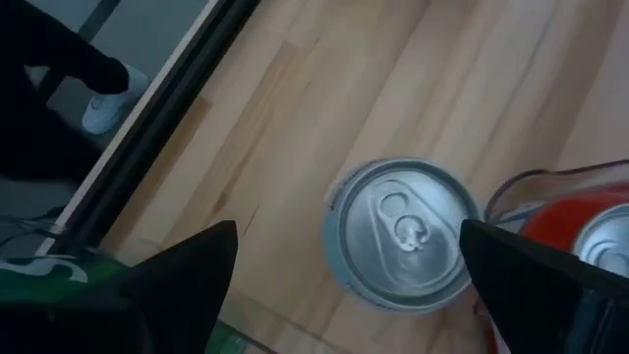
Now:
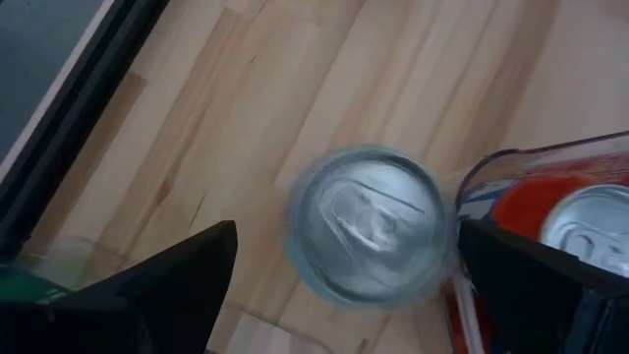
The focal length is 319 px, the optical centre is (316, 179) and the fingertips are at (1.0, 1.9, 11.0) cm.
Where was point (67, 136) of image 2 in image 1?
[144, 150]
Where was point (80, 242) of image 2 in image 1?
[145, 243]
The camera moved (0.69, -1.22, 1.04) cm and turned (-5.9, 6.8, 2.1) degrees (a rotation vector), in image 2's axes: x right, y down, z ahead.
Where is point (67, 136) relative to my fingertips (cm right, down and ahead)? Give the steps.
In image 1: (144, 150)
Lens distortion: small, but the parallax is too slight for a reliable depth
Estimated depth ≈ 20.9 cm
Right of the camera ≈ -16.6 cm
Down from the camera ≈ -2.9 cm
Offset = (right, down, depth) - fingertips = (-16.6, -2.9, 20.9) - (1.0, 1.9, 11.0) = (-17.6, -4.8, 9.9) cm
Is that point where the fingertips would close? no
